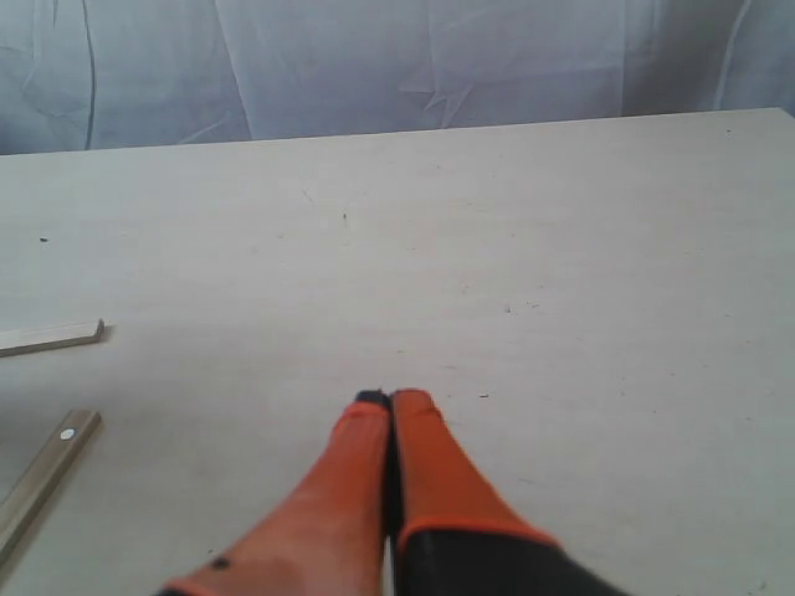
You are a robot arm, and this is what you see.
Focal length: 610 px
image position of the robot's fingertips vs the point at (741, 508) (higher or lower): higher
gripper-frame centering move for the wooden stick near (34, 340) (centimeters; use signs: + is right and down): [-24, 12]
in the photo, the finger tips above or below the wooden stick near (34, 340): below
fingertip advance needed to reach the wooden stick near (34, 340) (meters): 0.28
